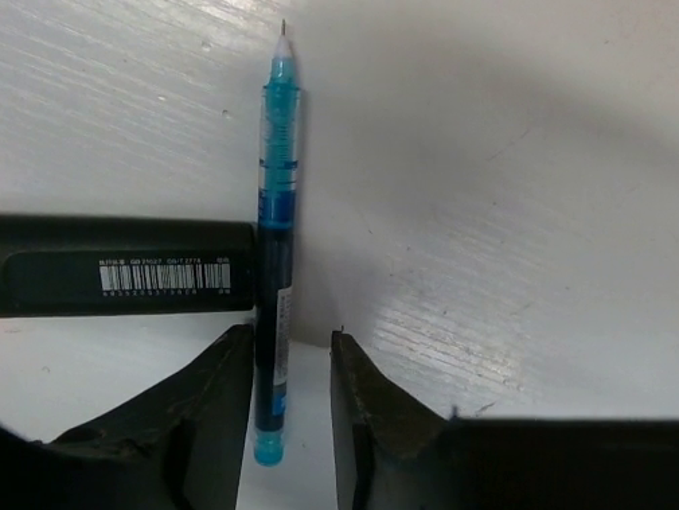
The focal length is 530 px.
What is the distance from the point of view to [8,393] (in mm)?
152

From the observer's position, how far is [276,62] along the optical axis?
127 mm

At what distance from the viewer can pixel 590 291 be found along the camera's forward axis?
157 millimetres

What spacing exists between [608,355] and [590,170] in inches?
2.32

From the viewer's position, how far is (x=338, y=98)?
133 mm

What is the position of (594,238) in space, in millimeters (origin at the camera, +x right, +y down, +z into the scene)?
(71, -4, 151)

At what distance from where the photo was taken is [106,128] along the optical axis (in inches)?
5.13

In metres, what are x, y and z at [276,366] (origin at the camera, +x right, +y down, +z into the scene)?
(-0.018, 0.032, 0.149)

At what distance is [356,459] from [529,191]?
99mm

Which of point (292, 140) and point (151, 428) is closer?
point (151, 428)

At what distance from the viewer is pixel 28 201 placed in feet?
0.440

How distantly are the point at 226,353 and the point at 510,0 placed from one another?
106 millimetres

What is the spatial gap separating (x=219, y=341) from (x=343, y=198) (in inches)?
1.93

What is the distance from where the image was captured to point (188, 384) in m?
0.098

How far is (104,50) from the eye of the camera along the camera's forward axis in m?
0.125

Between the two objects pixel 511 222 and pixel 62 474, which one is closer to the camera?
pixel 62 474

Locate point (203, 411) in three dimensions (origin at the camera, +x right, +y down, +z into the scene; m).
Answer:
(-0.023, 0.026, 0.087)

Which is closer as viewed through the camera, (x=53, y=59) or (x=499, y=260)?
(x=53, y=59)

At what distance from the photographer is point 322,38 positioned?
12.8 centimetres

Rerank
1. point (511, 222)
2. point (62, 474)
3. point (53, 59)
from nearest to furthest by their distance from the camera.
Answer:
point (62, 474), point (53, 59), point (511, 222)

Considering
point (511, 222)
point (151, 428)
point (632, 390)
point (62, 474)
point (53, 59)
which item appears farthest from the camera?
point (632, 390)

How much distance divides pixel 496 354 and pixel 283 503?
0.284 ft

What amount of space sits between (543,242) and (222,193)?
0.089m
